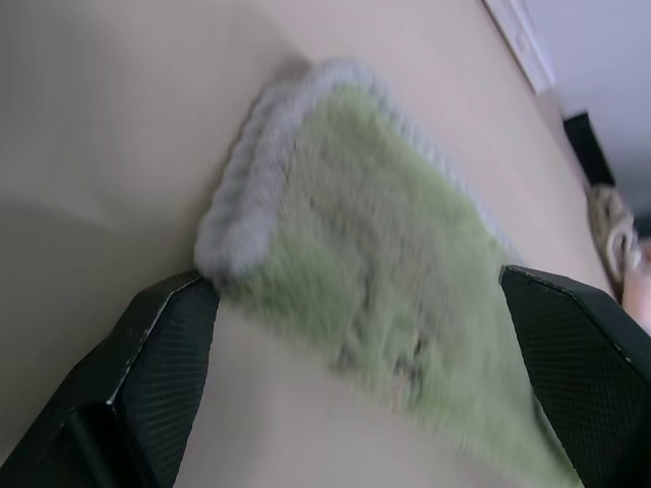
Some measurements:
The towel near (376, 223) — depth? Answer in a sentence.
From the viewpoint of this photo, the towel near (376, 223) is 0.130 m away.
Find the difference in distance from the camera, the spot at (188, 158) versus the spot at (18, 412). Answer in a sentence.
The spot at (188, 158) is more remote from the camera than the spot at (18, 412) by 0.029 m.
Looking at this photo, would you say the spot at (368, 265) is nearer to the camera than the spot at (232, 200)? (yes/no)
no
